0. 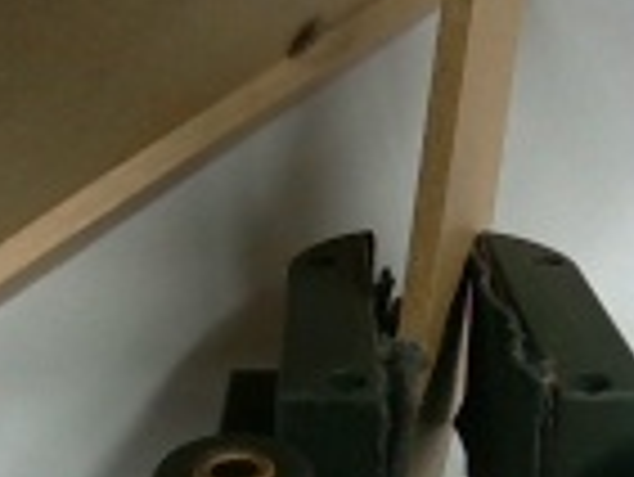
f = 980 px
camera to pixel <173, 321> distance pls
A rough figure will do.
0.14m.
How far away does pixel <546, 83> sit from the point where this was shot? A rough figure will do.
0.17m.
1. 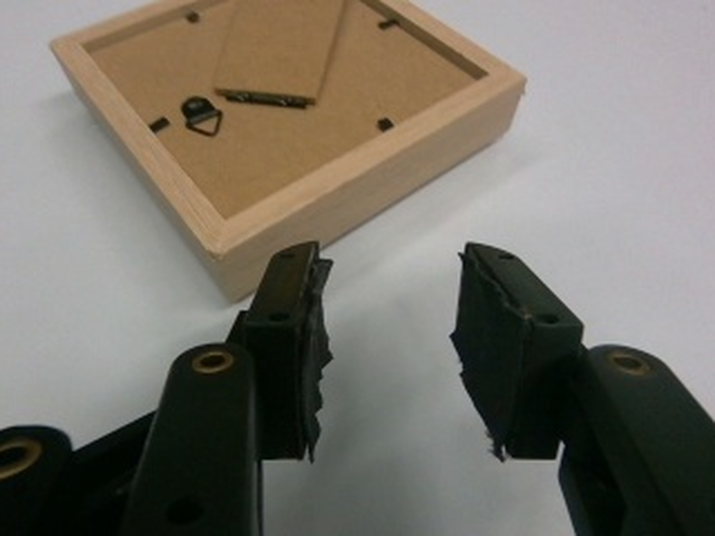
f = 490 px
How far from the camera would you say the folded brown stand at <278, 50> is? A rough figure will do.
0.17m.
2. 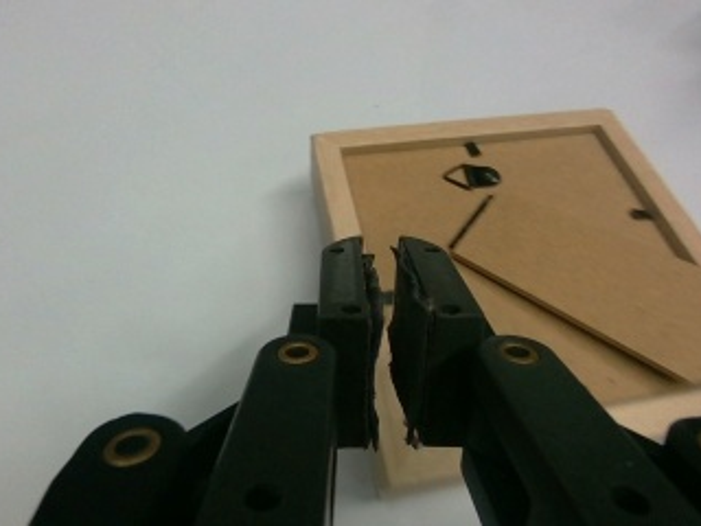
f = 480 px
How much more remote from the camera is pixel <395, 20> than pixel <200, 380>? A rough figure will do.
0.12m.
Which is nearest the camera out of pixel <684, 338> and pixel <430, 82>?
Pixel <684, 338>.
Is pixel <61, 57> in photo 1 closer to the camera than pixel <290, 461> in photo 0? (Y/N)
N.
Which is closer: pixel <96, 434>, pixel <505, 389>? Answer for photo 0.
Pixel <505, 389>.
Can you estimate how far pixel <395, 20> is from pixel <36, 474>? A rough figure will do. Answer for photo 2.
0.27m.
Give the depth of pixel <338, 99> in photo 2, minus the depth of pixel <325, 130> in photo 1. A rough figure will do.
0.07m.
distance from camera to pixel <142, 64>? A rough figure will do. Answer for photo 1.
0.17m.
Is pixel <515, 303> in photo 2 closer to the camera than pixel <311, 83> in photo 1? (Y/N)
Y.
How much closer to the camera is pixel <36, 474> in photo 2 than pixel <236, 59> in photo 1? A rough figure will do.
0.04m.
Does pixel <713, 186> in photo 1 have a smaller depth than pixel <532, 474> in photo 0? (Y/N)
N.
